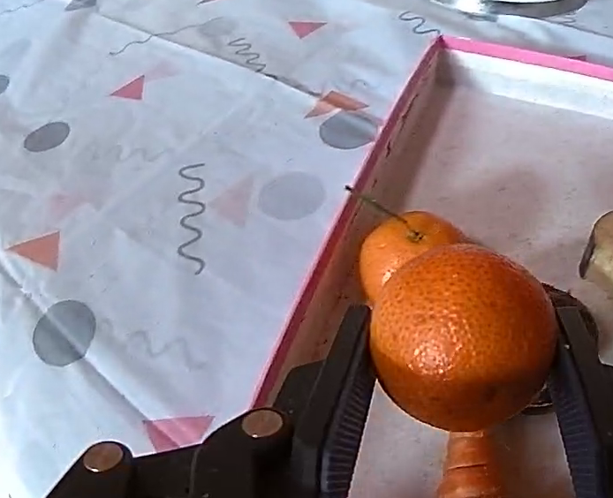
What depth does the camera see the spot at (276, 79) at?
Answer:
31.3 cm
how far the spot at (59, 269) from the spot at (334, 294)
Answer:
12.9 cm
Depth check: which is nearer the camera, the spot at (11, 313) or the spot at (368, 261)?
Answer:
the spot at (368, 261)
